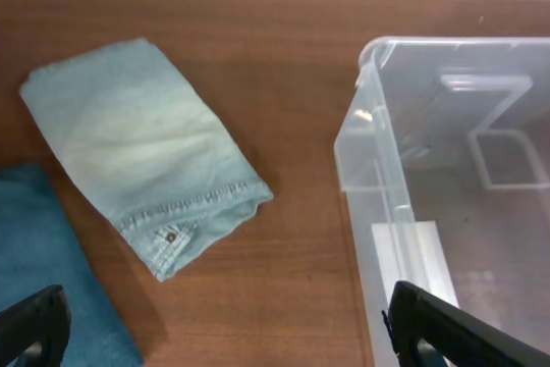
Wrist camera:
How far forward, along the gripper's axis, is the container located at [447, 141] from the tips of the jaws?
0.307 m
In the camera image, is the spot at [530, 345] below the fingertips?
yes
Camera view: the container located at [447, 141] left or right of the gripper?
right
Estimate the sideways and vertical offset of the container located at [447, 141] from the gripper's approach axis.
right: 0.259 m, then down: 0.055 m
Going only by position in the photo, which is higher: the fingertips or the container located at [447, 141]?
the container located at [447, 141]
